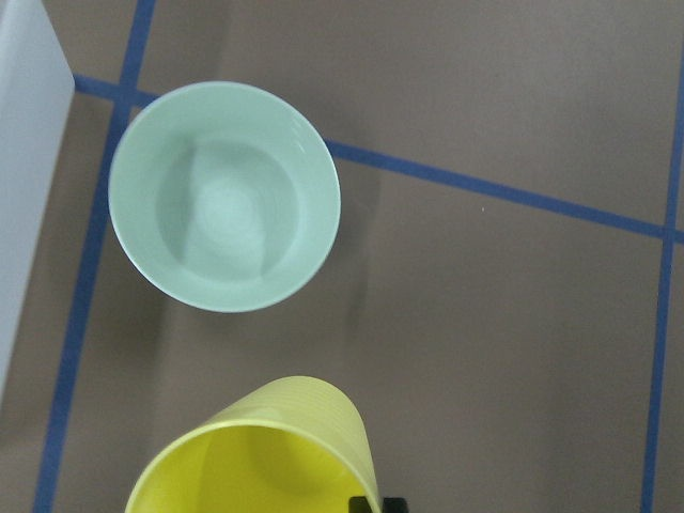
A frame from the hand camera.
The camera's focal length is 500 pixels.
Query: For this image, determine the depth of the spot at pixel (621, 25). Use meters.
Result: 0.389 m
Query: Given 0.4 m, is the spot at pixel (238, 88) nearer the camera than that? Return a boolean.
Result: True
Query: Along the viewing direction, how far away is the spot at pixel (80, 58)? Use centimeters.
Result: 29.1 cm
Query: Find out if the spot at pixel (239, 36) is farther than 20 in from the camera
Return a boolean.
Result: False
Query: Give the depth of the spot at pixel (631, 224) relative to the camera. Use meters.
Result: 0.379 m
